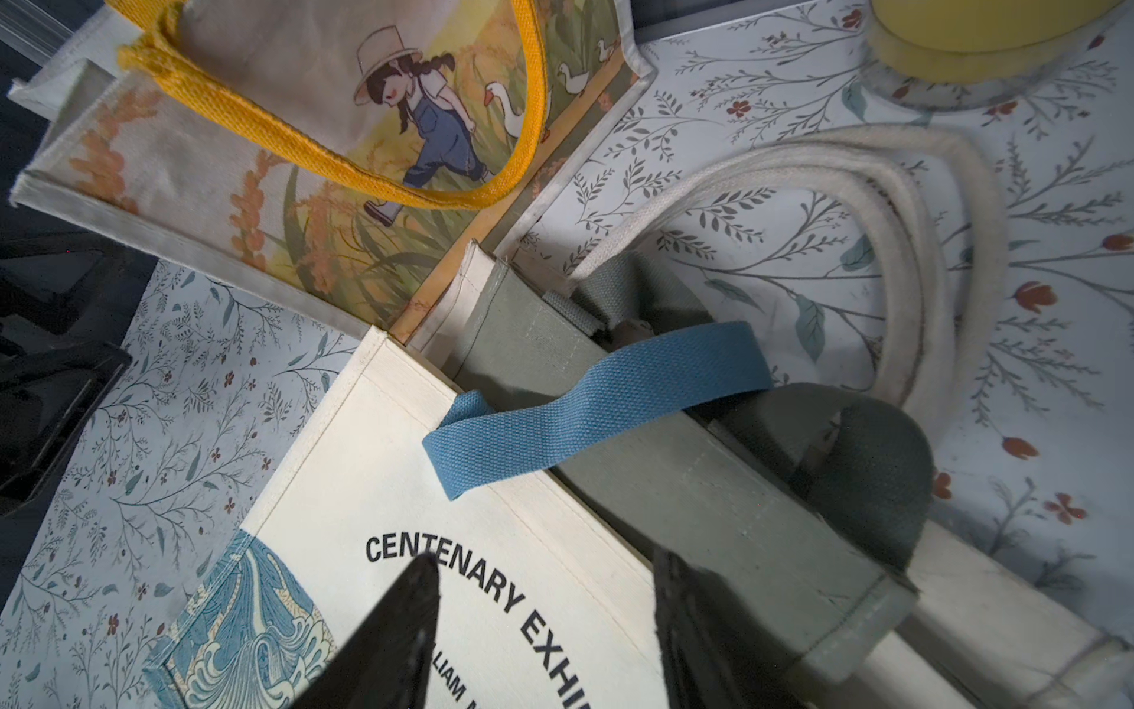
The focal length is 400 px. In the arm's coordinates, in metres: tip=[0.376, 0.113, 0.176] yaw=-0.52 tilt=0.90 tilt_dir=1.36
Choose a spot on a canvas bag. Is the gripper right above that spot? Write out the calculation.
Canvas bag: at (367, 478)
Where the gripper would land: (635, 546)
Error right in the picture ≈ -0.164 m
Error up in the picture ≈ 0.033 m
Picture right, in the arm's axes = (cos(yaw), sin(yaw)) = (cos(-0.52), sin(-0.52)) = (0.868, -0.497)
Picture up, in the arm's axes = (-sin(yaw), cos(yaw)) = (0.497, 0.868)
Move = error right × picture right + error up × picture up = -0.164 × (0.868, -0.497) + 0.033 × (0.497, 0.868) = (-0.126, 0.110) m
Goal = tip + move = (0.376, 0.113) + (-0.126, 0.110) = (0.250, 0.223) m
Length of the move = √((-0.126)² + 0.110²) = 0.167 m
Lined up (within 0.02 m)? 0.167 ≥ 0.02, so no
